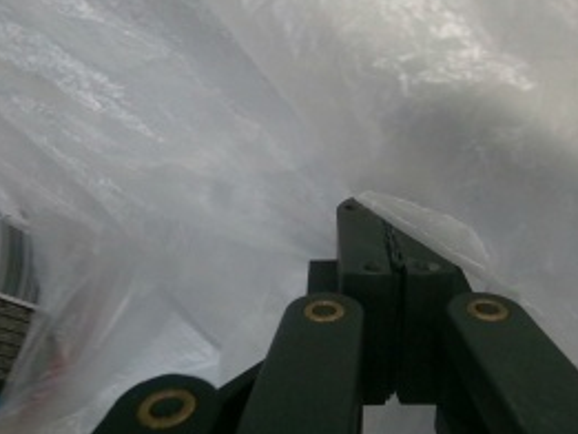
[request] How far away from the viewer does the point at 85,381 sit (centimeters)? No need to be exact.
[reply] 10 cm
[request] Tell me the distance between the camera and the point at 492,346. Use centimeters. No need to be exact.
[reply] 6 cm
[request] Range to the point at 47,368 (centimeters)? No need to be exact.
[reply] 11 cm
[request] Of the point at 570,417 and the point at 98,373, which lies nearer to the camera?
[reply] the point at 570,417
